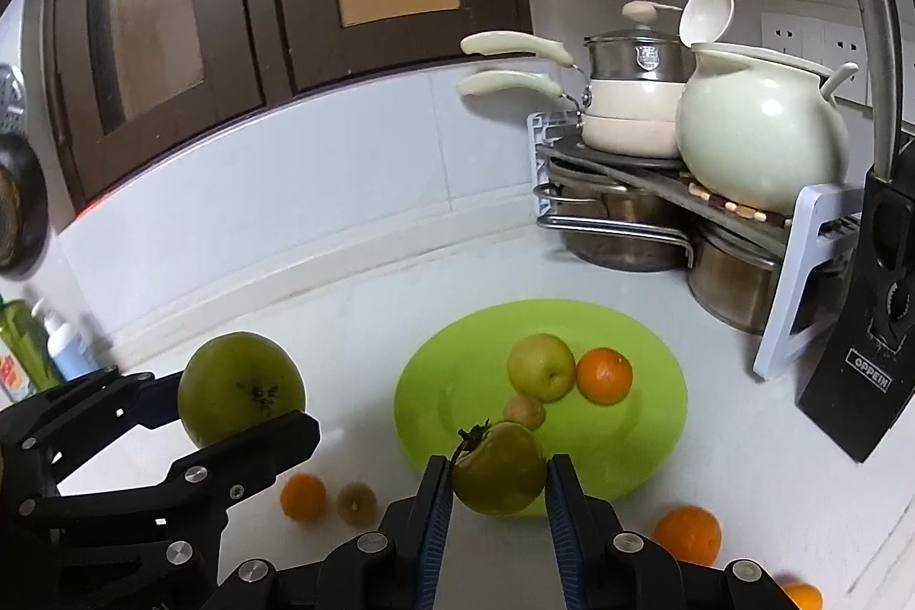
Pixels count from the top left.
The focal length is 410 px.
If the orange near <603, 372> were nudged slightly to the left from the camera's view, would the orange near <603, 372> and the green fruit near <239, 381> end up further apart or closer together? closer together
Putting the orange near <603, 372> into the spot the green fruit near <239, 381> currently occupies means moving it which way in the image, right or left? left
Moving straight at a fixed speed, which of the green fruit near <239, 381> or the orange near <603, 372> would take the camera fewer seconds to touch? the green fruit
